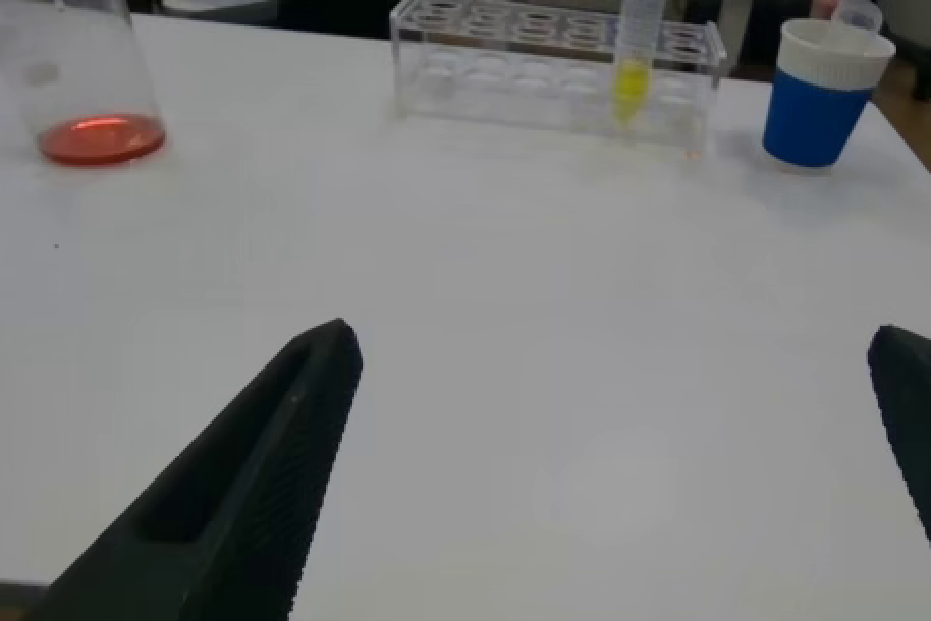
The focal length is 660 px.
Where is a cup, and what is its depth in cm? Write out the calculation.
Location: (830, 72)
Edge pixels: (774, 85), (863, 108)
Size in the image = sqrt((863 - 774)^2 + (108 - 85)^2) = 92 px
Actual size: about 6.3 cm
Distance from the camera = focal length * actual size / size in the image = 660 * 6.3 / 92 = 45.2 cm
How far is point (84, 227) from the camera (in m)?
0.369
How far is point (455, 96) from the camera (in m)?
0.513
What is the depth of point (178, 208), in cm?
39.1
